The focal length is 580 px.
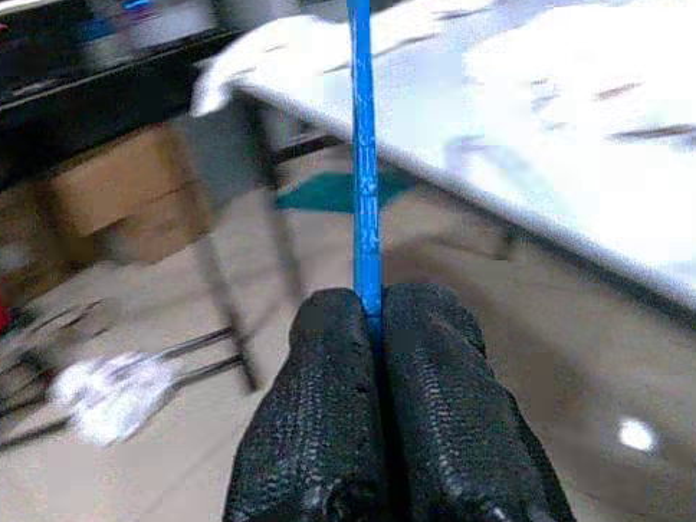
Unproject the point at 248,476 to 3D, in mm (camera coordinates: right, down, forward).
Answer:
(-11, 23, 61)

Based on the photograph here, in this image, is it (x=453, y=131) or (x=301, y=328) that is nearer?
(x=301, y=328)

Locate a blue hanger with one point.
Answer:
[363,102]

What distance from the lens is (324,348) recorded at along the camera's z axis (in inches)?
2.83

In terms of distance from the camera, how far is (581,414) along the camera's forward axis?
1000 mm

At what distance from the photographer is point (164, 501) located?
1.031 m

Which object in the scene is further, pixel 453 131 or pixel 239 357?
pixel 239 357

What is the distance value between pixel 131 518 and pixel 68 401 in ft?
1.304

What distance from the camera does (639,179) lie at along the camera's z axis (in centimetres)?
30.5

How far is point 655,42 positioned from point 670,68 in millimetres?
47

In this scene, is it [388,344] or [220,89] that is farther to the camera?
[220,89]

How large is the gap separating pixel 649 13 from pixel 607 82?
167 mm

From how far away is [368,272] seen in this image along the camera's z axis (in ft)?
0.333

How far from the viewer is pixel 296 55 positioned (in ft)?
2.679

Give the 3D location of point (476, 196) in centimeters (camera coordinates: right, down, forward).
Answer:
(7.3, -3.7, 33.4)

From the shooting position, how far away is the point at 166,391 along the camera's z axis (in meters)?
1.260

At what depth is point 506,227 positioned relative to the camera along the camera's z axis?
0.316 m

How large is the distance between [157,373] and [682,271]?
48.33 inches
